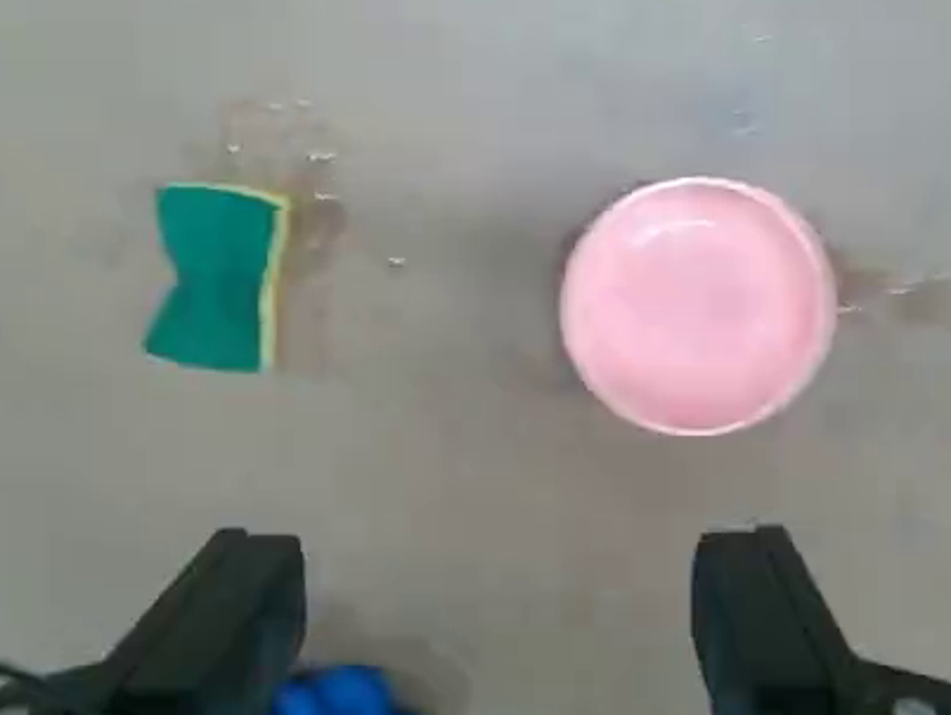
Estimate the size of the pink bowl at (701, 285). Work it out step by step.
Real size: about 14.4 cm
Edge pixels: (561, 306), (836, 306)
Size in the image = 836 - 561 = 275 px
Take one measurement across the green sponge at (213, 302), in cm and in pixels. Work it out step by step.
Real size: about 10.4 cm
Edge pixels: (207, 368), (225, 184)
Size in the image = sqrt((225 - 207)^2 + (368 - 184)^2) = 185 px
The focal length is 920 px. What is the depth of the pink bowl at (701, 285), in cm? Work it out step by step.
Depth = focal length * real size / size in the image = 920 * 14.4 / 275 = 48.2 cm
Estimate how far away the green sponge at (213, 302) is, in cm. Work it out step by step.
Depth = focal length * real size / size in the image = 920 * 10.4 / 185 = 51.7 cm
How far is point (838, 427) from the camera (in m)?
0.53
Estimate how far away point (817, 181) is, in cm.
50.7
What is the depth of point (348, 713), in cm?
55.0
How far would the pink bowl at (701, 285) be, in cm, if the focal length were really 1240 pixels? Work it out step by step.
Depth = focal length * real size / size in the image = 1240 * 14.4 / 275 = 64.9 cm
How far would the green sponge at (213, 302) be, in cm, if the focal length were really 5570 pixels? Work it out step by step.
Depth = focal length * real size / size in the image = 5570 * 10.4 / 185 = 313.1 cm
